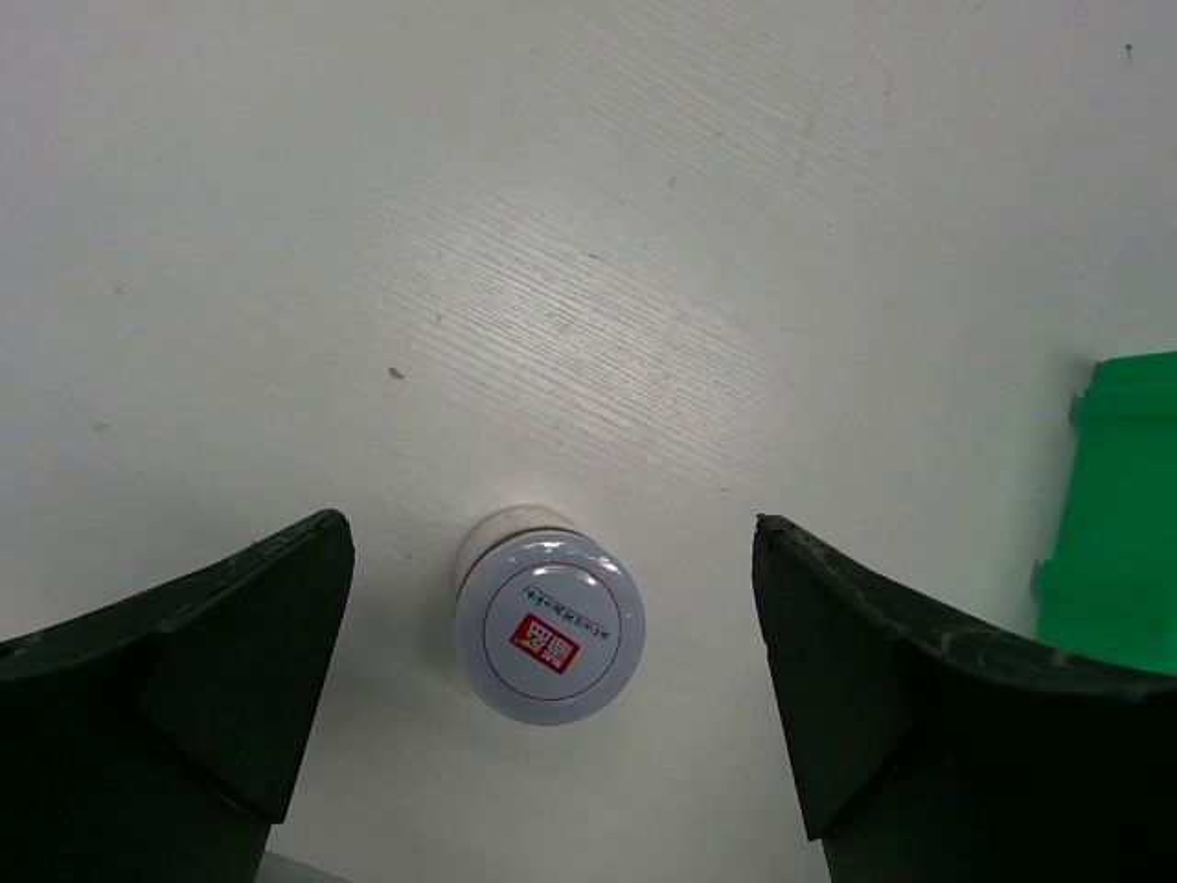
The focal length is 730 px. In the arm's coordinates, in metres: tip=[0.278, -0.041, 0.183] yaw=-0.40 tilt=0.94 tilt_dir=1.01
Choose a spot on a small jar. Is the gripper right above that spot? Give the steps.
Small jar: at (548, 617)
Where the gripper would land: (481, 499)
Gap right in the image ~ 0.013 m
Gap up in the image ~ -0.034 m
Image right, in the arm's axes = (cos(yaw), sin(yaw)) = (cos(-0.40), sin(-0.40)) = (0.921, -0.389)
Image up, in the arm's axes = (-sin(yaw), cos(yaw)) = (0.389, 0.921)
Move = gap right * image right + gap up * image up = 0.013 * (0.921, -0.389) + (-0.034) * (0.389, 0.921) = (-0.001, -0.036) m
Goal = tip + move = (0.278, -0.041) + (-0.001, -0.036) = (0.277, -0.077) m
Length of the move = sqrt((-0.001)**2 + (-0.036)**2) = 0.036 m
Lined up (within 0.02 m)? 0.036 >= 0.02, so no
